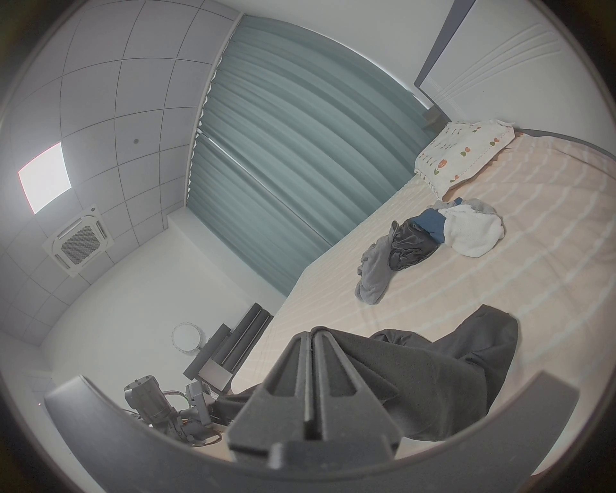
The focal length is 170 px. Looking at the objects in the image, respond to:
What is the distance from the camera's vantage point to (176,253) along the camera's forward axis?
268.3 centimetres

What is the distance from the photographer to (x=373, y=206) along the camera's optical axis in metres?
1.591

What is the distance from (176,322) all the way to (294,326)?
2.540 meters

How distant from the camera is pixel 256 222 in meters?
2.345

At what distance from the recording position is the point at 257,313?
8.872 feet

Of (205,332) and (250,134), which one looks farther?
(205,332)

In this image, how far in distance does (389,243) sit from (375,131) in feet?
4.042

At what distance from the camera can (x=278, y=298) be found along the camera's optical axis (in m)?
3.069

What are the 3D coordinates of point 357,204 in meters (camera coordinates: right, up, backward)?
(0.514, 0.436, -1.648)

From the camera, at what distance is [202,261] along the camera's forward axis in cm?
281.7

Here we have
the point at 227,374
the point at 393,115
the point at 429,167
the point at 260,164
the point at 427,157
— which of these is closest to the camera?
the point at 429,167

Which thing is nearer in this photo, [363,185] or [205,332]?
[363,185]

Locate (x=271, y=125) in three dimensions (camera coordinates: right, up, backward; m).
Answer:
(-0.384, 1.282, -1.499)

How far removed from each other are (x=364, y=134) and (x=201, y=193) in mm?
2654

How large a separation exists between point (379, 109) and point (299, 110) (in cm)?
73.4

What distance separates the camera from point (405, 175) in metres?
1.304

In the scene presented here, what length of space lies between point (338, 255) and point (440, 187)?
0.857 meters

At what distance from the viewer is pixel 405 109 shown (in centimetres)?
100.3

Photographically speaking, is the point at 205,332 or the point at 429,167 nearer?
the point at 429,167

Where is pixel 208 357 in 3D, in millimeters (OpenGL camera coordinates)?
(-1461, -1621, -1945)

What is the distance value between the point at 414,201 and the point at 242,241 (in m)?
2.572

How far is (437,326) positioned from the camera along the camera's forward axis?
10.77 inches

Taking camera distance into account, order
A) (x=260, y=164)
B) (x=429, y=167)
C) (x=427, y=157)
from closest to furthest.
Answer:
(x=429, y=167)
(x=427, y=157)
(x=260, y=164)
